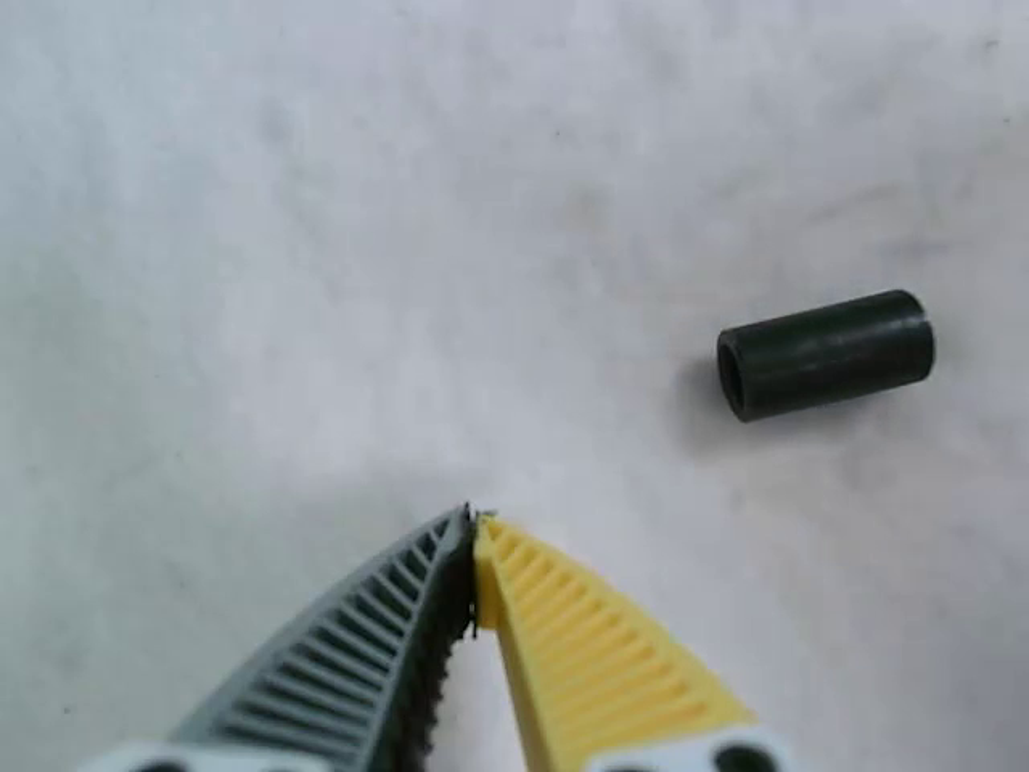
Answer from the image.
**How wide is the loose sleeve at pixel [825, 354], for grasping purposes?**
The loose sleeve at pixel [825, 354]: about 1.7 centimetres.

**what depth is the loose sleeve at pixel [825, 354] at**
Looks like 13.1 centimetres.

